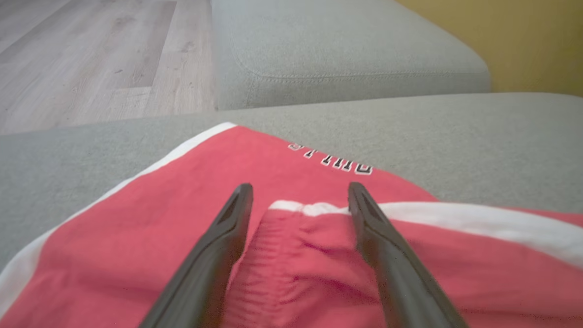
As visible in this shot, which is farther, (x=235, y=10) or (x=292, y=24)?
(x=235, y=10)

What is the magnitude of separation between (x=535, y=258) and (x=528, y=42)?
602 mm

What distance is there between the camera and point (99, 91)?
886mm

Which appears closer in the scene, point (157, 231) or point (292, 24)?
point (157, 231)

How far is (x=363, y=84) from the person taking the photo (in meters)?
0.407

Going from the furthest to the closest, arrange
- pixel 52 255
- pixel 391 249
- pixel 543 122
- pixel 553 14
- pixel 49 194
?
pixel 553 14, pixel 543 122, pixel 49 194, pixel 52 255, pixel 391 249

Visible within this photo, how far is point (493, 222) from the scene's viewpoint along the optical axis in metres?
0.095

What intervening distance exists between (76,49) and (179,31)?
1.593ft

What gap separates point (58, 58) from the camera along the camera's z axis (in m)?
1.042

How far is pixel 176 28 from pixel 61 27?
0.601 m

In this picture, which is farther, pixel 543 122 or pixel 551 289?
pixel 543 122

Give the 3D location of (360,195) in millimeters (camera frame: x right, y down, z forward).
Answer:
(28, 13, 96)

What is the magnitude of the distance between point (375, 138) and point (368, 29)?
0.368 m

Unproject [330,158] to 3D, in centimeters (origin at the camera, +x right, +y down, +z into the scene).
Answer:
(2.5, -0.3, 15.4)

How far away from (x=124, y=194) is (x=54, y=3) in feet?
7.628

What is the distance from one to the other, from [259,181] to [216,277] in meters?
0.080

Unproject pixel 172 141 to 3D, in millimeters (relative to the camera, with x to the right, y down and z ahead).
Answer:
(-95, -18, 197)

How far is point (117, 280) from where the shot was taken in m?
0.102

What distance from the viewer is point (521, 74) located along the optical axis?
48.1 centimetres

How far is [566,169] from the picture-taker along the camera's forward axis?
0.641 feet

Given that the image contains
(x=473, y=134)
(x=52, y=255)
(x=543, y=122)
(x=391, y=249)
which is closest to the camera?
(x=391, y=249)

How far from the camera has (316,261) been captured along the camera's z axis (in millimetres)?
82

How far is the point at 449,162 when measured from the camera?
189mm
